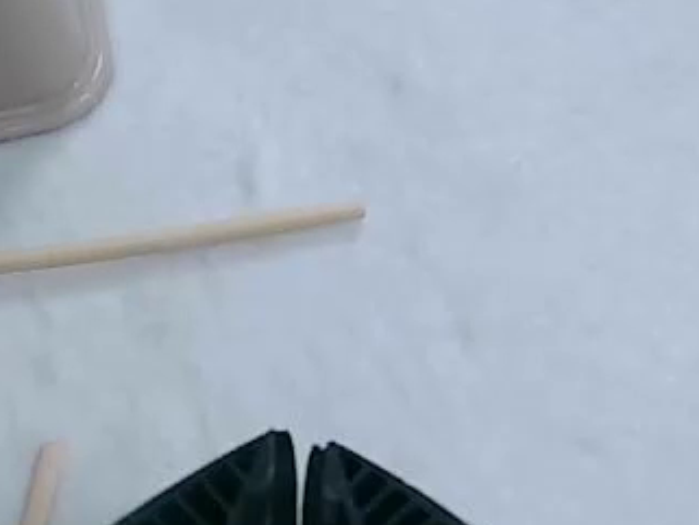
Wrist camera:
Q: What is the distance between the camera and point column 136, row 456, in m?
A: 0.215 m, roughly.
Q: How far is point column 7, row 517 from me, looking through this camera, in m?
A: That's 0.212 m.
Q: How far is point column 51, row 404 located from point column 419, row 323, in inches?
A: 3.4 in
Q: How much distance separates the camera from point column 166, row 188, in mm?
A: Its depth is about 247 mm.
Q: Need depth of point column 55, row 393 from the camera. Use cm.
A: Close to 22.5 cm.
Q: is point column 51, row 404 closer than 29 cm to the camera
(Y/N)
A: Y.
